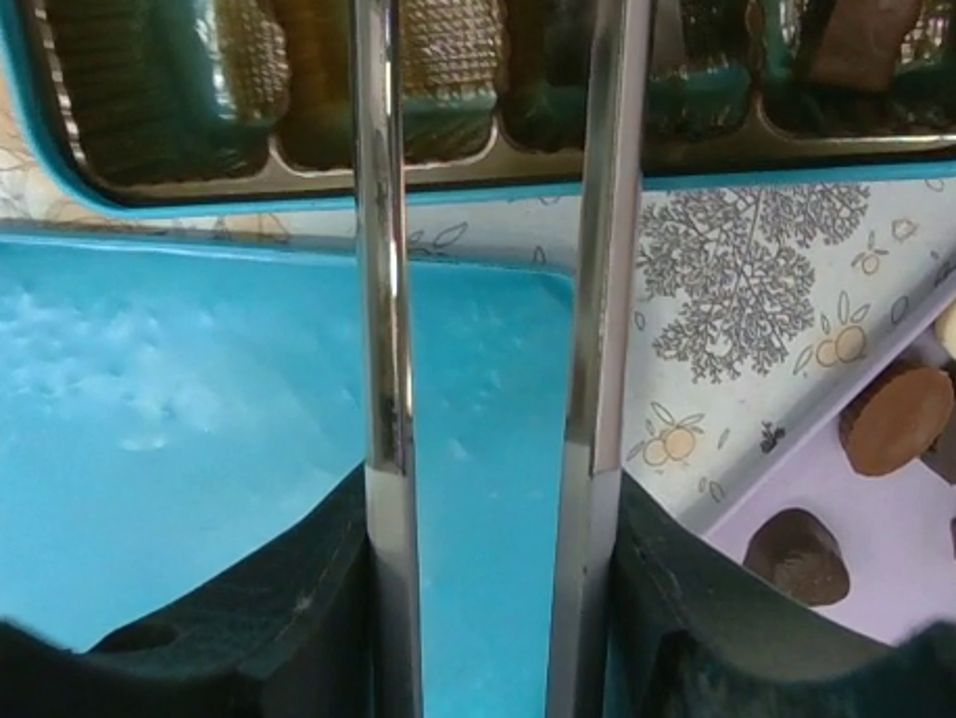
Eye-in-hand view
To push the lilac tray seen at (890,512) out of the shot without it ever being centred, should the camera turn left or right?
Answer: left
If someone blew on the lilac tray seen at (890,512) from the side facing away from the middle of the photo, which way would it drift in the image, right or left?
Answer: left
